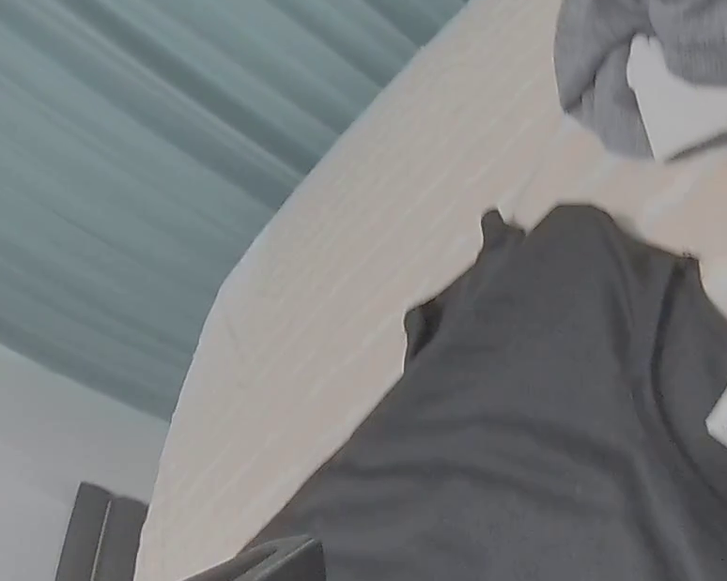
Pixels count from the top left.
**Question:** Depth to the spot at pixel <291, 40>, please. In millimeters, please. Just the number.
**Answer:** 1406

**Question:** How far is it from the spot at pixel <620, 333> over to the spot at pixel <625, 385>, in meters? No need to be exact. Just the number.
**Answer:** 0.03

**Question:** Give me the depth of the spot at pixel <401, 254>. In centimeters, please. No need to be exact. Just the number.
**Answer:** 54

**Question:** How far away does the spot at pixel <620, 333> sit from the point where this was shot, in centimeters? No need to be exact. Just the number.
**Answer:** 23

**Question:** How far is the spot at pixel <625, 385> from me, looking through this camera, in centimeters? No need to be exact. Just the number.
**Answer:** 21

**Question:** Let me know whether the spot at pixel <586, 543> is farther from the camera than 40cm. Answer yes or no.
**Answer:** no

